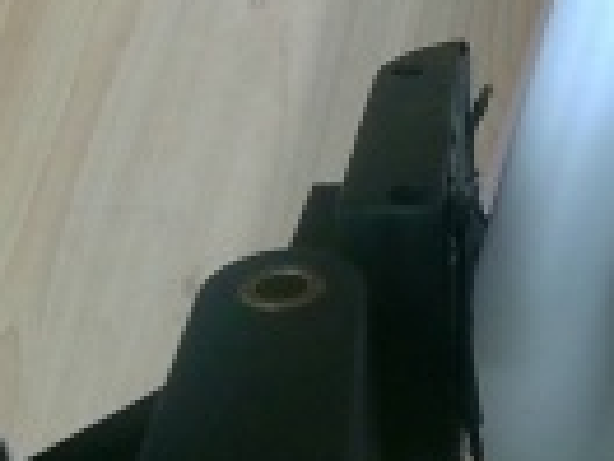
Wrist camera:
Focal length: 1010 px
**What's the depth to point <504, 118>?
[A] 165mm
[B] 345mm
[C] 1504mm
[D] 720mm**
B

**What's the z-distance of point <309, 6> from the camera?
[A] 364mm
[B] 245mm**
A

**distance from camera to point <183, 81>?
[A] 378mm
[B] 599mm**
A

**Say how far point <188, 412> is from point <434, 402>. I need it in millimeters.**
29mm

